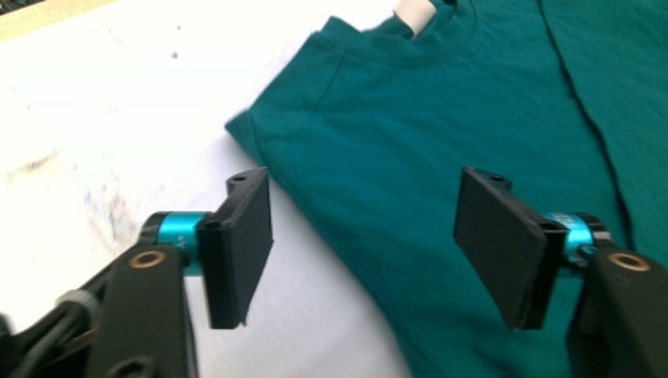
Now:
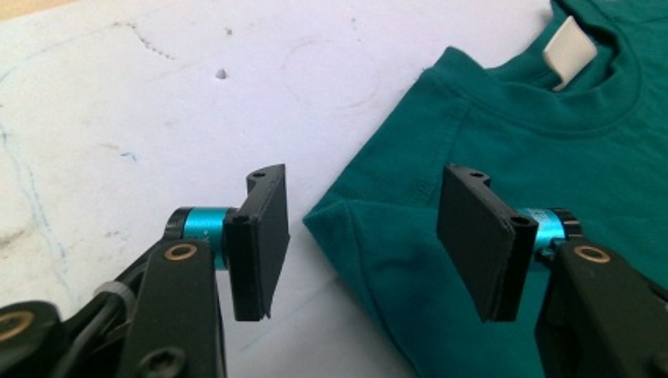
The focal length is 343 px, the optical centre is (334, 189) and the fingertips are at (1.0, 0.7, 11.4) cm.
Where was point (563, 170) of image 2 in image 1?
[407, 86]
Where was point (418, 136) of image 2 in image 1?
[307, 76]
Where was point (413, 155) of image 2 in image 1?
[302, 87]
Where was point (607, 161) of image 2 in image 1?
[439, 77]
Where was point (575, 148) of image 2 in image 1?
[417, 71]
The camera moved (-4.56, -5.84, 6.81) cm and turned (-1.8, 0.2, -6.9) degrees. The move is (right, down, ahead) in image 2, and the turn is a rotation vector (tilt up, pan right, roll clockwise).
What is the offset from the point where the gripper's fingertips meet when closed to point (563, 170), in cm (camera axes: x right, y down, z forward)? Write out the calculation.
Match in image 1: (407, 86)
Lens distortion: small
Without the rotation = (407, 86) rotated by (1.8, -0.2, 6.9) degrees = (419, 84)
Parallax in x = 419 − 563 = -144 px
Pixels from centre = 419 − 334 = 85 px
Depth = (focal length × move right − pixels from centre × move ahead) / parallax = (343 × (-4.56) − 85 × 6.81) / (-144) = (-1564.08 − 578.85) / (-144) = -2142.93 / (-144) = 14.9 cm
Right of the camera = (x − centre x) × depth / focal length = (563 − 334) × 14.9 / 343 = 9.9 cm
Down from the camera = (y − centre y) × depth / focal length = (170 − 189) × 14.9 / 343 = -0.8 cm
Offset = (right, down, depth) − fingertips = (9.9, -0.8, 14.9) − (1.0, 0.7, 11.4) = (8.9, -1.5, 3.5) cm
If I closed now, would that point be between the fingertips? no
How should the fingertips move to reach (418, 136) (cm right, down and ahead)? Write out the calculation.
Match in image 1: (307, 76)
Lens distortion: small
Without the rotation = (307, 76) rotated by (1.8, -0.2, 6.9) degrees = (320, 61)
Parallax in x = 320 − 418 = -98 px
Pixels from centre = 320 − 334 = -14 px
Depth = (focal length × move right − pixels from centre × move ahead) / parallax = (343 × (-4.56) − (-14) × 6.81) / (-98) = (-1564.08 − (-95.34)) / (-98) = -1468.74 / (-98) = 15.0 cm
Right of the camera = (x − centre x) × depth / focal length = (418 − 334) × 15.0 / 343 = 3.7 cm
Down from the camera = (y − centre y) × depth / focal length = (136 − 189) × 15.0 / 343 = -2.3 cm
Offset = (right, down, depth) − fingertips = (3.7, -2.3, 15.0) − (1.0, 0.7, 11.4) = (2.7, -3.0, 3.6) cm
If I closed now, would that point be between the fingertips? no
